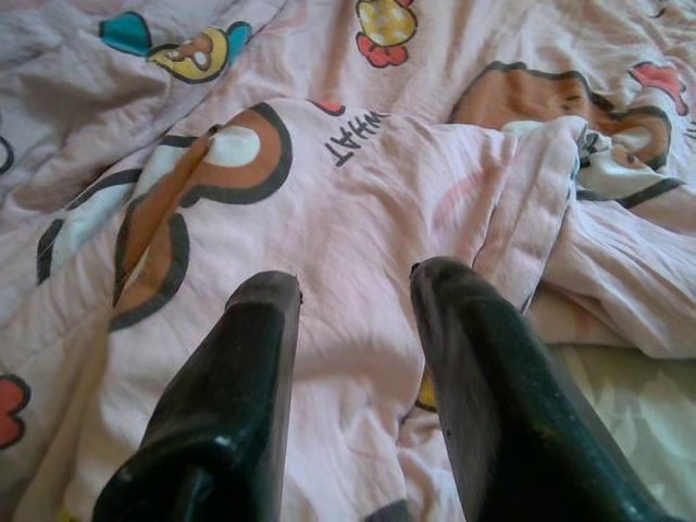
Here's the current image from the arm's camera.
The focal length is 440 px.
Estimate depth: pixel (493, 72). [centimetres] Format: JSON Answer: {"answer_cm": 43.9}
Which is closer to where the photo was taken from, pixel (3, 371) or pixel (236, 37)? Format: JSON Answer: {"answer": "pixel (3, 371)"}
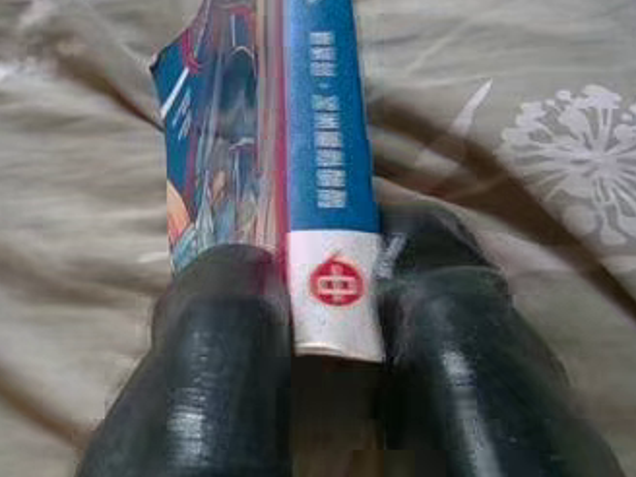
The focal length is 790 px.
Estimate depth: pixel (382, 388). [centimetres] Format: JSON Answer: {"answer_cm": 7.7}
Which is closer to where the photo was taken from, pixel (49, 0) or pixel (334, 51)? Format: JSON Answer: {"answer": "pixel (334, 51)"}
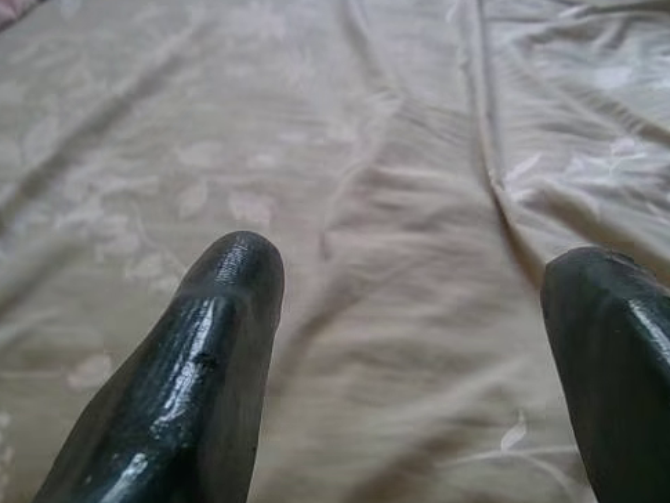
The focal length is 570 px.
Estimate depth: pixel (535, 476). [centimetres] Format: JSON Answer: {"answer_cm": 26.4}
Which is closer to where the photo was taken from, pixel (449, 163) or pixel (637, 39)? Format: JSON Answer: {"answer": "pixel (449, 163)"}
